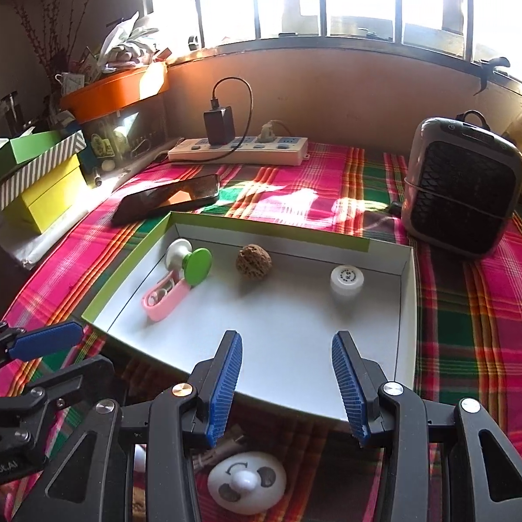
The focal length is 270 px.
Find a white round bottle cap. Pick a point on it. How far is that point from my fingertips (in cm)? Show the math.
Where the fingertips would meet: at (286, 344), depth ≈ 12.9 cm
White round bottle cap: at (345, 278), depth ≈ 20.9 cm
Forward = object depth - fingertip depth = 20.9 - 12.9 = 8.0 cm
Right of the fingertips ≈ 4.7 cm
Down from the fingertips ≈ -3.0 cm
Distance = √(forward² + right² + down²) = √(8.0² + 4.7² + (-3.0)²) = 9.8 cm
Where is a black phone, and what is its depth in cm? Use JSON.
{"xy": [193, 193], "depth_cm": 33.7}
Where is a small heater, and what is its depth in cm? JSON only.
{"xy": [464, 178], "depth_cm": 19.2}
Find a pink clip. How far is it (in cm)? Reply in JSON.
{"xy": [159, 301], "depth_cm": 20.2}
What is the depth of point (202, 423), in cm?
6.7
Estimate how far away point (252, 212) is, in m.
0.312
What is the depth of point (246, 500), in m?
0.105
